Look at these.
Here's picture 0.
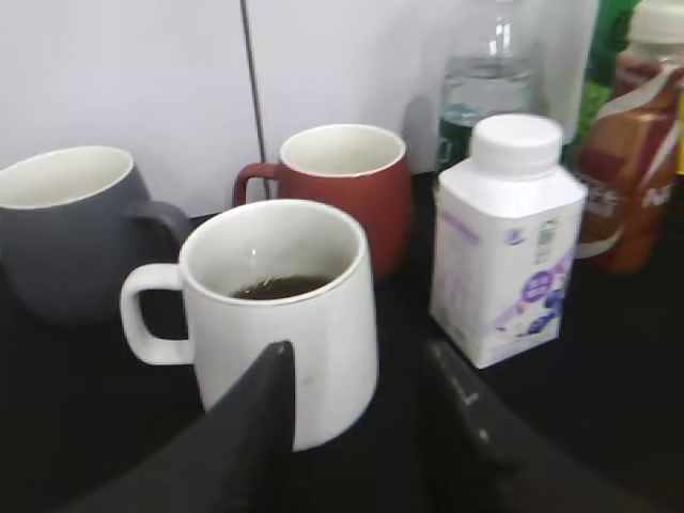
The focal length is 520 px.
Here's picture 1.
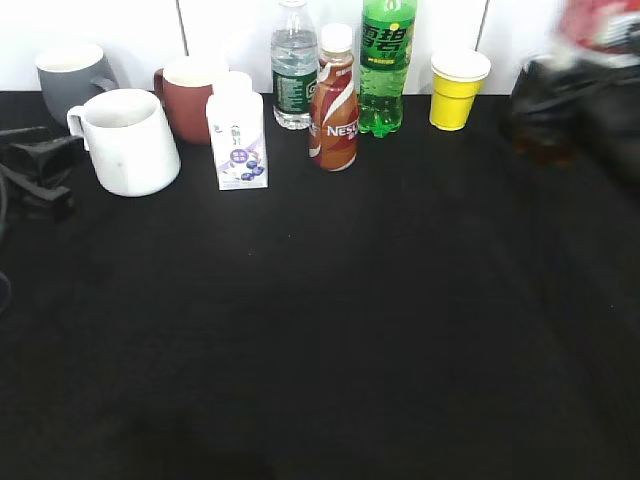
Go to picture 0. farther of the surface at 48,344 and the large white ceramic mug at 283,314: The surface at 48,344
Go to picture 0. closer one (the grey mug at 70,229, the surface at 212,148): The grey mug at 70,229
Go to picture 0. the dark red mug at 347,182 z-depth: 28.4 cm
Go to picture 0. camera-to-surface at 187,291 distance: 20.9 cm
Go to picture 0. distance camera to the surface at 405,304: 31.0 cm
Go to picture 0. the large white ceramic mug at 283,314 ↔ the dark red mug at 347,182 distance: 11.0 cm
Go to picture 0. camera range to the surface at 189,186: 39.3 cm
